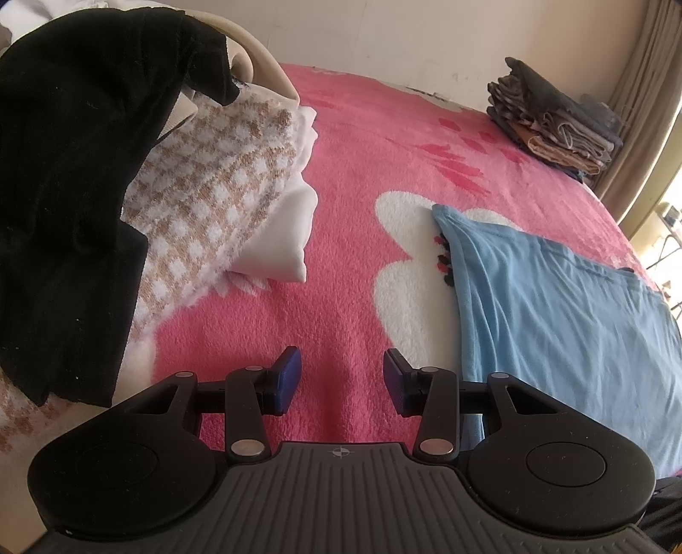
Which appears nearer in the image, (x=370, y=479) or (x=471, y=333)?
(x=370, y=479)

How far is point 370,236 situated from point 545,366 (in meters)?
0.17

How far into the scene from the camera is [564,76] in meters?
1.04

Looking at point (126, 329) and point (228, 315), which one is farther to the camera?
point (228, 315)

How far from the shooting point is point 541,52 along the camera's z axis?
38.98 inches

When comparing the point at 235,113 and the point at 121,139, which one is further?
the point at 235,113

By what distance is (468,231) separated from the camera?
261 mm

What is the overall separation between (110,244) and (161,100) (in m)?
0.05

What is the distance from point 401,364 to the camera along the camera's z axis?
120mm

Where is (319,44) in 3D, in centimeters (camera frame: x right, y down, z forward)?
(-9.4, -100.2, 108.1)

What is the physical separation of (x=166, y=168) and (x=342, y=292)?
12.7 cm

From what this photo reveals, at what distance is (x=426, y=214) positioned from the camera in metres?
0.29

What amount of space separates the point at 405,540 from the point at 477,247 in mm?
249

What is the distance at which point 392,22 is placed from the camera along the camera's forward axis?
3.283ft

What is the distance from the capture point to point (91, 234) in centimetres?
6.9

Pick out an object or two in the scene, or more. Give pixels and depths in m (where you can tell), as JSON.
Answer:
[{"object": "cream wall", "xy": [383, 33], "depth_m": 1.043}, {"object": "blue shirt", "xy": [567, 307], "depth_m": 0.249}, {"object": "pink blanket", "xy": [341, 255], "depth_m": 0.224}, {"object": "curtain", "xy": [640, 85]}]

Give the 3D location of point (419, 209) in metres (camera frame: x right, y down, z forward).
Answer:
(0.073, -0.067, 0.287)

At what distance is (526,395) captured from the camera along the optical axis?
78 millimetres
